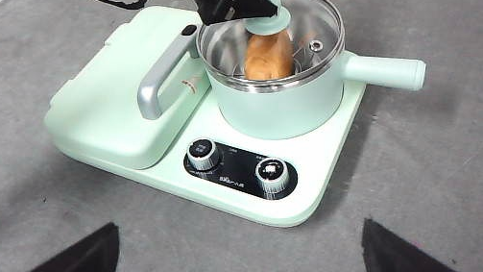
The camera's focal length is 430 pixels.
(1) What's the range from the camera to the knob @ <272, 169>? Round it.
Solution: 18 inches
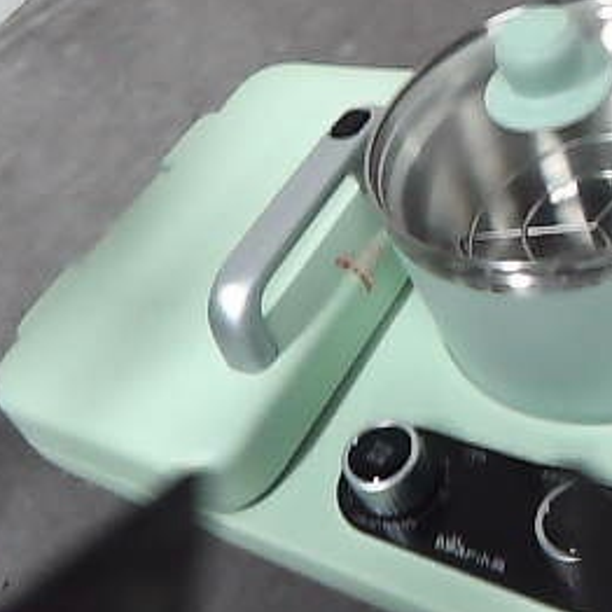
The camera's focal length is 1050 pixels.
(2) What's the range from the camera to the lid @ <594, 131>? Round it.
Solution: 15 inches
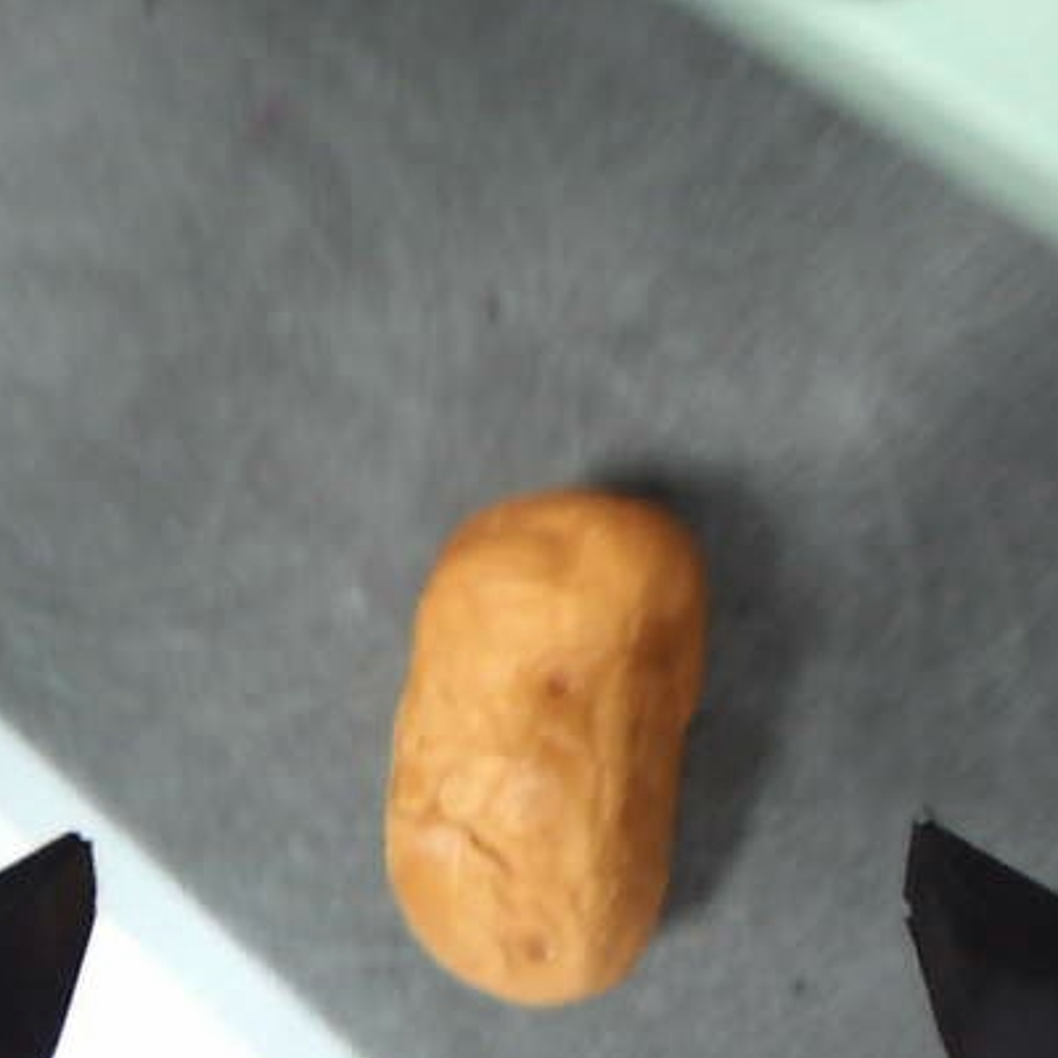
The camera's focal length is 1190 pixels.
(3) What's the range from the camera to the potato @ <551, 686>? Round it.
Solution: 8 inches
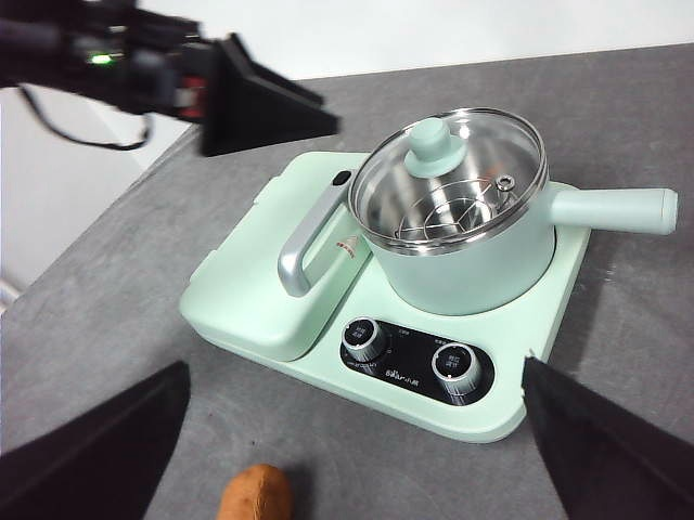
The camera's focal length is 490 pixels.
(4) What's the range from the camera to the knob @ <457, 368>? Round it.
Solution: 14 inches
